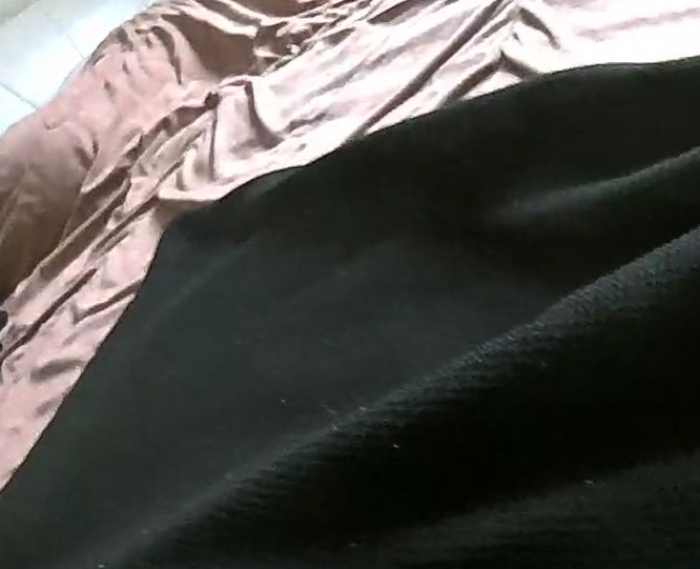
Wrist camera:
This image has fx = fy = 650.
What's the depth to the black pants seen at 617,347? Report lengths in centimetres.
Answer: 13 cm
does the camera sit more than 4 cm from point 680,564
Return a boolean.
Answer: true
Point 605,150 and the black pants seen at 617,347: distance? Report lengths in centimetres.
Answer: 9 cm
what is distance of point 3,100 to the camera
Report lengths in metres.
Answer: 0.97 m
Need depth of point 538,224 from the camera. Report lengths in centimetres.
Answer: 19 cm
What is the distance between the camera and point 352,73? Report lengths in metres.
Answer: 0.53 m
